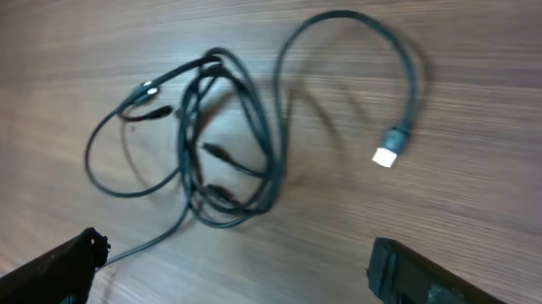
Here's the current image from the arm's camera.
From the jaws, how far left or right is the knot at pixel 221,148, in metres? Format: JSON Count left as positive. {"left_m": 0.019}
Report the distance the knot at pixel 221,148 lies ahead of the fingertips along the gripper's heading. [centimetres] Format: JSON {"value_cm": 24.1}
